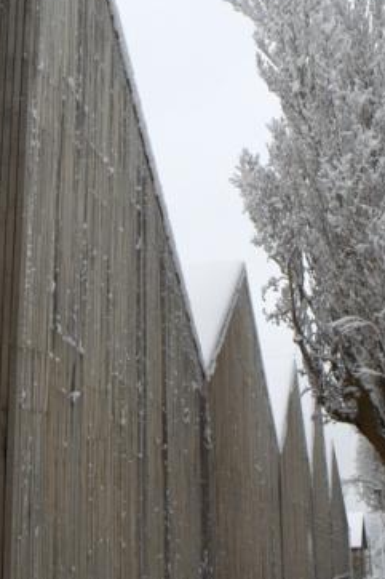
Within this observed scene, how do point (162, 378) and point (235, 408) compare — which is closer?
point (162, 378)

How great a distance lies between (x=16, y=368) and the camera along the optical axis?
23.1 ft

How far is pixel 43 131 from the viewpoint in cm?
784

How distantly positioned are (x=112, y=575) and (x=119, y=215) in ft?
11.5

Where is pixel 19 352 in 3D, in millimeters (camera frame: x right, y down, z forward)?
(-1227, 442, 7092)

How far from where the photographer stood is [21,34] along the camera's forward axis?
764 cm

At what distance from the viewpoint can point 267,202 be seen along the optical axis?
1242cm

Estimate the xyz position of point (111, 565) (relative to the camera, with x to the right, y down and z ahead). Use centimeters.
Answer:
(-73, 252, 921)

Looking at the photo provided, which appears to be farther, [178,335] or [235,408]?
[235,408]

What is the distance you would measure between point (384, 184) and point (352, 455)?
5881 cm

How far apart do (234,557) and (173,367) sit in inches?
201

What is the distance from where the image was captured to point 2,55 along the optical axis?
7.61 m

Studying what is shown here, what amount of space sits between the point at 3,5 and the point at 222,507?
1015 centimetres

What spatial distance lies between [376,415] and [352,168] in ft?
9.54

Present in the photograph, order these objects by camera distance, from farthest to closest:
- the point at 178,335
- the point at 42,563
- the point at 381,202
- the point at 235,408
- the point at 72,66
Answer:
the point at 235,408
the point at 178,335
the point at 381,202
the point at 72,66
the point at 42,563

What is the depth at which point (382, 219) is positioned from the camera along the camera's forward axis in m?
10.4

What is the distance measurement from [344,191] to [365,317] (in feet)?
4.81

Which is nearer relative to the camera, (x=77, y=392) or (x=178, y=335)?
(x=77, y=392)

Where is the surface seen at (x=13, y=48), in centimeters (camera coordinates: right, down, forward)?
(-141, -190, 760)

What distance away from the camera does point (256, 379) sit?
20888mm

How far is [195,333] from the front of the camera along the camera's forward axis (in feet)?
47.3

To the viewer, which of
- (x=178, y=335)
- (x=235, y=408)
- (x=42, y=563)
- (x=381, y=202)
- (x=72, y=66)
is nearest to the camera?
(x=42, y=563)

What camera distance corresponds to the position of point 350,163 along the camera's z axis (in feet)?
35.2
